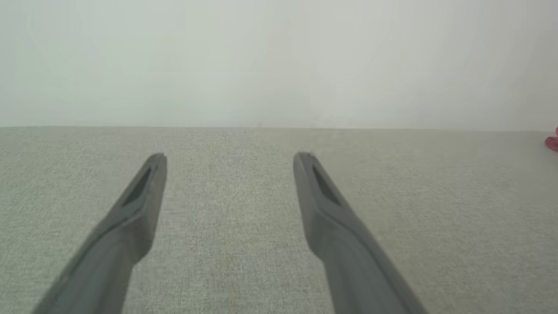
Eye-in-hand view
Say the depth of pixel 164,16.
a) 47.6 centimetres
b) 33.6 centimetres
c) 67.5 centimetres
a

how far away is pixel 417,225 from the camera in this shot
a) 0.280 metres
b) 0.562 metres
a

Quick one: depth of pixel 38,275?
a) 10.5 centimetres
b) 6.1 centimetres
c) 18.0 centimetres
c

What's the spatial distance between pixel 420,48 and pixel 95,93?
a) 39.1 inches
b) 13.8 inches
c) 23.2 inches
c

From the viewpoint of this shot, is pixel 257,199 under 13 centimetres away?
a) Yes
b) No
b

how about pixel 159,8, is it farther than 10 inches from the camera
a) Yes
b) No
a

